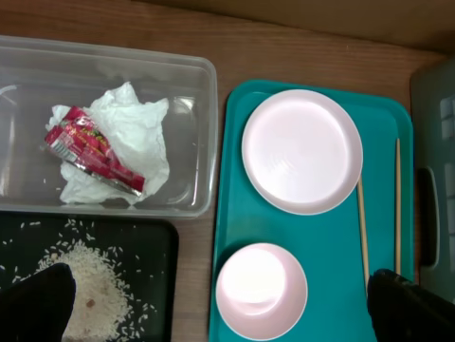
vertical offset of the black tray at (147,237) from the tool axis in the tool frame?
Down: 19.4 centimetres.
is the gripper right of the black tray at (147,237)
Yes.
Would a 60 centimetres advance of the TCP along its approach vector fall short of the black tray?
No.
